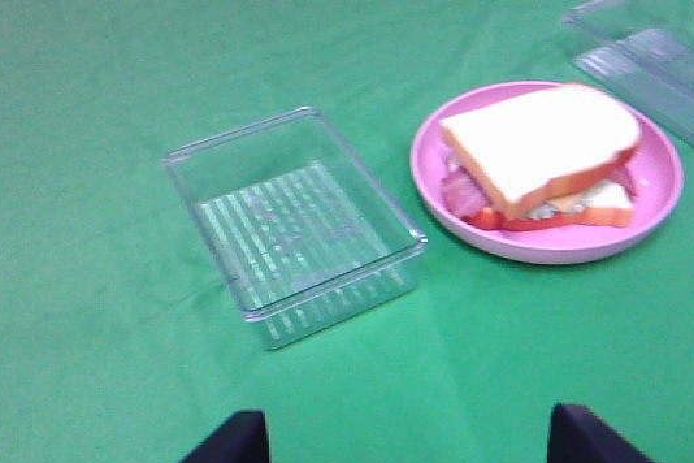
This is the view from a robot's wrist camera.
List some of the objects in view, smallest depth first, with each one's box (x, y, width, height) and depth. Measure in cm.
1. sandwich: [441, 83, 200, 147]; 47.8 cm
2. clear plastic container: [162, 107, 264, 242]; 51.2 cm
3. pink plate: [411, 81, 273, 183]; 52.1 cm

